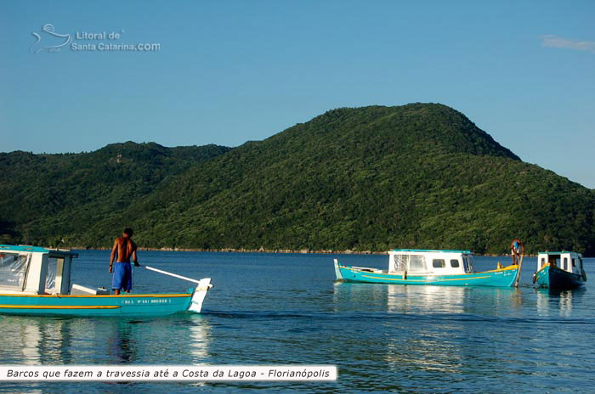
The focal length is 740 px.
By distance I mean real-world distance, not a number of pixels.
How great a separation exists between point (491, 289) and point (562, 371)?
1571 inches

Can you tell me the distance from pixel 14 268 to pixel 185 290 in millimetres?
25763

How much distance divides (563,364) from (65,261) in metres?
22.2

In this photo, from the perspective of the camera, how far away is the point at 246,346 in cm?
2872

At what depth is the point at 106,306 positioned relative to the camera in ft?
110

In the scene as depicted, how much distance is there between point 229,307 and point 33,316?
12548 millimetres

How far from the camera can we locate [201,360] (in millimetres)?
25547

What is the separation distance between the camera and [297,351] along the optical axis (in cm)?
2761

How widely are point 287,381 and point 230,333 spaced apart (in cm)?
962

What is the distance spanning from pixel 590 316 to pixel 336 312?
49.5ft

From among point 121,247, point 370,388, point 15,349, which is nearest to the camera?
point 370,388

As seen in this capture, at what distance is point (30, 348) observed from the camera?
1061 inches

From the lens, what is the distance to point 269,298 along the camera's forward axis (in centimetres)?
5259

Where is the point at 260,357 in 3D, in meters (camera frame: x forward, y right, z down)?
(26.50, -1.33, 5.75)

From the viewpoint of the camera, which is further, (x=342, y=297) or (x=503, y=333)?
(x=342, y=297)

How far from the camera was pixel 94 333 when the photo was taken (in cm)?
3084

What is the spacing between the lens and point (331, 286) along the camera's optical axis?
68.7 metres

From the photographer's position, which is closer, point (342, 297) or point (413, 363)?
point (413, 363)

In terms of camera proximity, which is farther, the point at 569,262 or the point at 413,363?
the point at 569,262

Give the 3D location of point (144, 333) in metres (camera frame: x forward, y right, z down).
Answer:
(30.84, -6.41, 5.70)

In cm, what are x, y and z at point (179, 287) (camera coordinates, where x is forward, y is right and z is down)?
(6297, -1004, 772)

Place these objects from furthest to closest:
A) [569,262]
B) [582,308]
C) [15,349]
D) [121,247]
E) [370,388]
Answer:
[569,262], [582,308], [121,247], [15,349], [370,388]

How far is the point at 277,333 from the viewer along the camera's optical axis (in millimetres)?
32500
